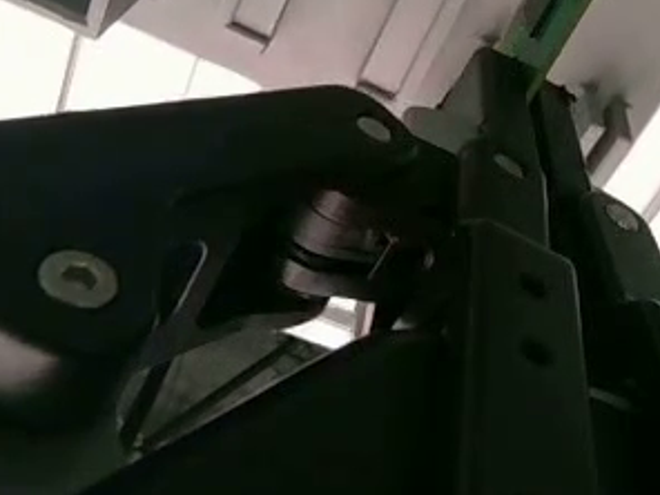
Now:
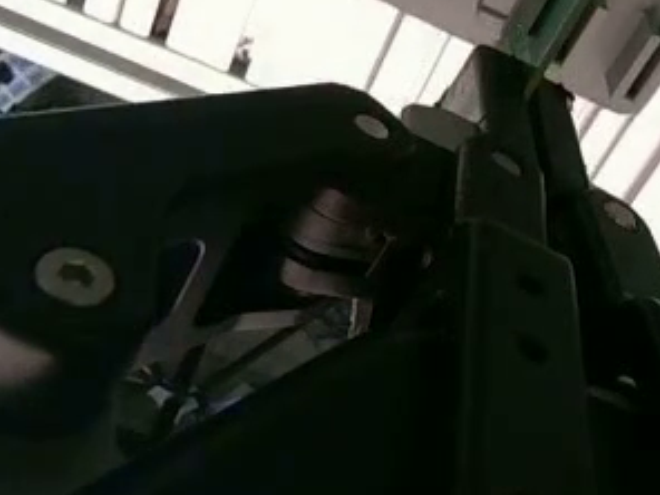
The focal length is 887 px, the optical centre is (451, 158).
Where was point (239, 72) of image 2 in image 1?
hidden
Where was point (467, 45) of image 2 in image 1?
hidden
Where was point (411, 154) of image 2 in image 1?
on the gripper
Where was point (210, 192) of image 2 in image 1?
on the gripper
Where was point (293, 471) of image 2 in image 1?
on the gripper
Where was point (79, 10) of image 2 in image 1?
out of view
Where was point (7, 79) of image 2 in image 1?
out of view
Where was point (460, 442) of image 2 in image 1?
on the gripper
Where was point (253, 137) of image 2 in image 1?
on the gripper
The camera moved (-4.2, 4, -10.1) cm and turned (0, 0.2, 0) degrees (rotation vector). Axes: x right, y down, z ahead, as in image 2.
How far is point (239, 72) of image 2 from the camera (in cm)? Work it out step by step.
In image 1: hidden, so can't triangulate
Depth ≈ 42.4 cm
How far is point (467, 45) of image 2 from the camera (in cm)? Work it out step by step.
In image 1: hidden, so can't triangulate
Depth ≈ 40.6 cm
